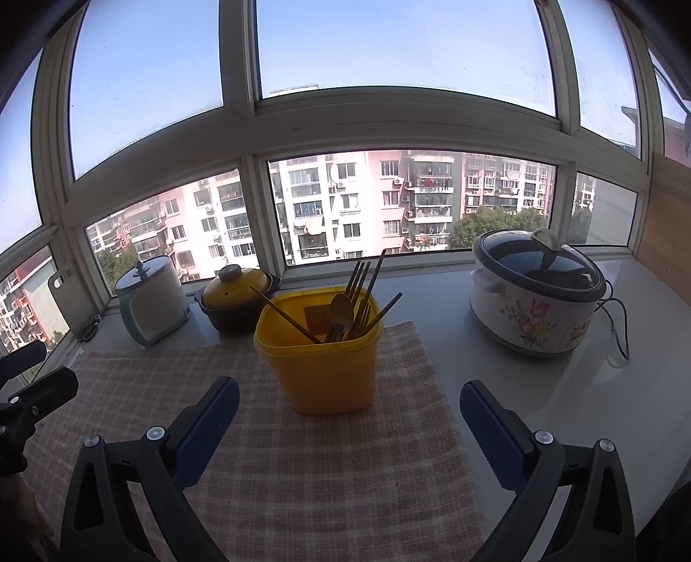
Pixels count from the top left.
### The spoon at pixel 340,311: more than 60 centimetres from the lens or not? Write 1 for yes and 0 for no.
0

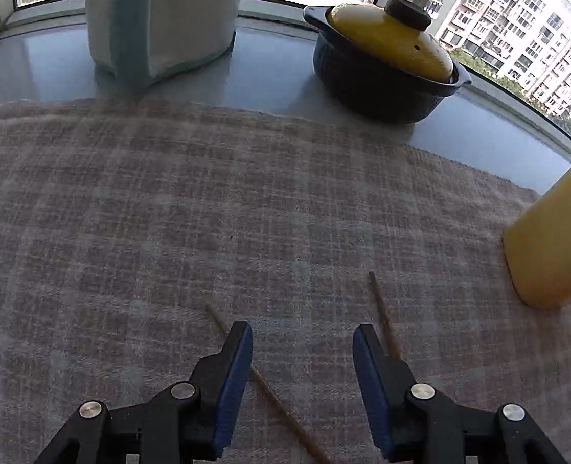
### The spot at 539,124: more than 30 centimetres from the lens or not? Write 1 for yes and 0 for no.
1

